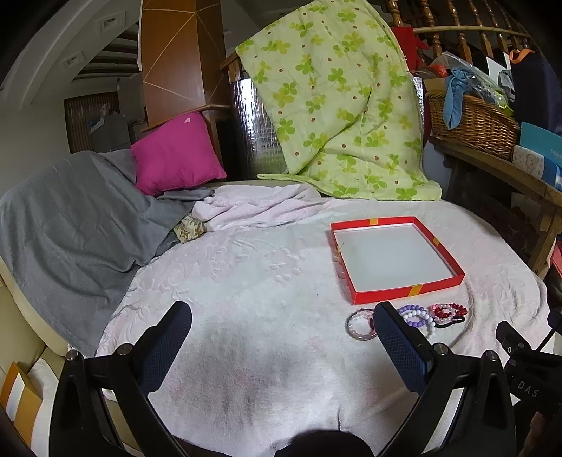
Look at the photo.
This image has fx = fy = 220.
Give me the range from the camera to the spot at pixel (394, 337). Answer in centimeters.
8.1
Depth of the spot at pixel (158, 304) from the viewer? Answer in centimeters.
42.5
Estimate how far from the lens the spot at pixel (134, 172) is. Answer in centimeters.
75.6
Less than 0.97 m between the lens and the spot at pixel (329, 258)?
Yes
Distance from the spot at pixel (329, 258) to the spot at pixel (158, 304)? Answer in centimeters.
41.5
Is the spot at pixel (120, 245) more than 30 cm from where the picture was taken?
Yes
